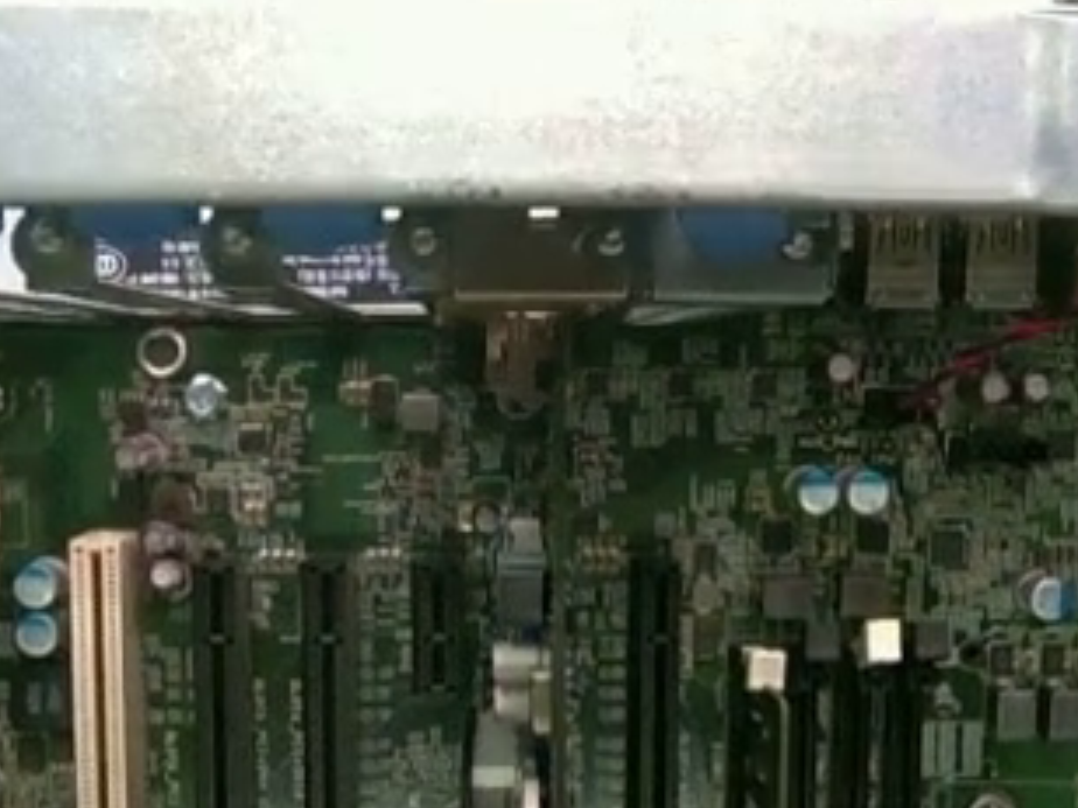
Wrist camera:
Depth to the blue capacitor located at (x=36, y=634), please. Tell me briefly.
It's 25.4 cm away.
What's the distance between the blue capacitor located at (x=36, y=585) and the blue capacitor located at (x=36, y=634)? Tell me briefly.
Estimated: 0.9 cm.
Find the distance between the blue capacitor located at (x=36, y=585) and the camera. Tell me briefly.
25.4 cm from the camera.
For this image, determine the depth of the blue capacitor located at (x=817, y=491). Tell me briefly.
The camera is 26.0 cm from the blue capacitor located at (x=817, y=491).
